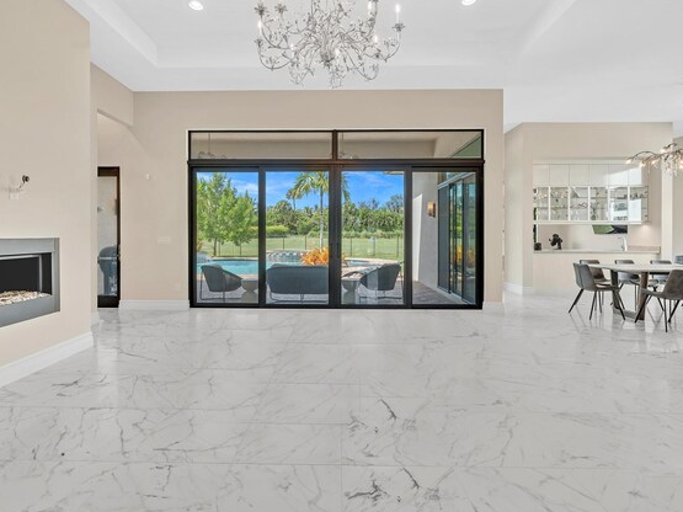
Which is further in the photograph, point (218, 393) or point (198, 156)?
point (198, 156)

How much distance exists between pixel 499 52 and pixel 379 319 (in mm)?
4028

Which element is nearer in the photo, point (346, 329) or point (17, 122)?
point (17, 122)

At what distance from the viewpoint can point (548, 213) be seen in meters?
9.14

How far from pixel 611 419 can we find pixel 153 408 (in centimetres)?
301

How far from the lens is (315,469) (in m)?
2.13

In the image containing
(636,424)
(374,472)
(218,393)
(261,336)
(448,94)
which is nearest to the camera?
(374,472)

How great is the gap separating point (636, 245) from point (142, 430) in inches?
399

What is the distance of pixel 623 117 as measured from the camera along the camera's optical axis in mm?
8312

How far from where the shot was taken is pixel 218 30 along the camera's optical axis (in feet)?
17.6

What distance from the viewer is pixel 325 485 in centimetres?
200

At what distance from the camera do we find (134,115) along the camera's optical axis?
22.2 feet

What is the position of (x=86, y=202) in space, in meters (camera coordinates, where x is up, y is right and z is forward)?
(0.58, -2.74, 4.54)

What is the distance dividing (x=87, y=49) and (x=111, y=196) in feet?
9.48

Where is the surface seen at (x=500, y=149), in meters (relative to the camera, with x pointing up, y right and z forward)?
(1.65, 2.46, 6.64)

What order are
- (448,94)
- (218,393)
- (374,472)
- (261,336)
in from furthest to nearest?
(448,94)
(261,336)
(218,393)
(374,472)

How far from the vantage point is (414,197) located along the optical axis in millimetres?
6901

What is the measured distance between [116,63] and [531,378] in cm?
625

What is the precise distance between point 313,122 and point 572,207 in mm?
5995

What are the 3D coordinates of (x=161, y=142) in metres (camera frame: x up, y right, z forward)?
(1.81, -2.86, 6.74)

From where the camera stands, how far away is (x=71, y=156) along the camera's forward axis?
426 centimetres

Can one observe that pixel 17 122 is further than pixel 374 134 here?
No

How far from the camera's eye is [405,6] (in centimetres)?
491
